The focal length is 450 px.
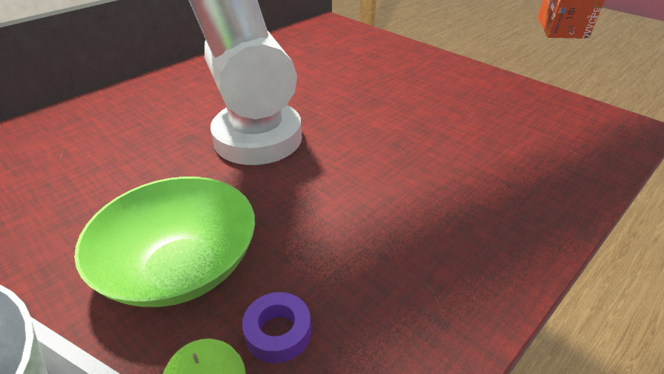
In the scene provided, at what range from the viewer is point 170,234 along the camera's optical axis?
1.594 ft

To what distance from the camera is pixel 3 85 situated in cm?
66.3

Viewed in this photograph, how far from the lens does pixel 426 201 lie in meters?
0.535

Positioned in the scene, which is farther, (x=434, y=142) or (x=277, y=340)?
(x=434, y=142)

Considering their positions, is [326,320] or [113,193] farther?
[113,193]

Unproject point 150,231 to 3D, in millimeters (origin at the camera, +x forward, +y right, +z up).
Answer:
(480, -196, -48)

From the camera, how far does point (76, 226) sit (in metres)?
0.504

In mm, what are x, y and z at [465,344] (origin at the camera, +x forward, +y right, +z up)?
(389, 116, -138)

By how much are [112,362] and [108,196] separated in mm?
233

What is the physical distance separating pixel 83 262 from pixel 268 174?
24.1 centimetres

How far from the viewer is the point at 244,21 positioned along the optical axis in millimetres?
495

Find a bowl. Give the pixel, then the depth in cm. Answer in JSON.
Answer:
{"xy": [165, 241], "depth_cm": 47.9}

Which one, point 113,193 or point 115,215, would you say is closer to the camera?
point 115,215

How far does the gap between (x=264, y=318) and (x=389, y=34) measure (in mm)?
729

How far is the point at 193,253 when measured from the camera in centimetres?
46.7

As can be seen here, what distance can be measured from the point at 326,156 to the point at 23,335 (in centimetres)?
40.5

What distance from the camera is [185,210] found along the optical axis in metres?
0.494

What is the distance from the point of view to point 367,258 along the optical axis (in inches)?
18.34
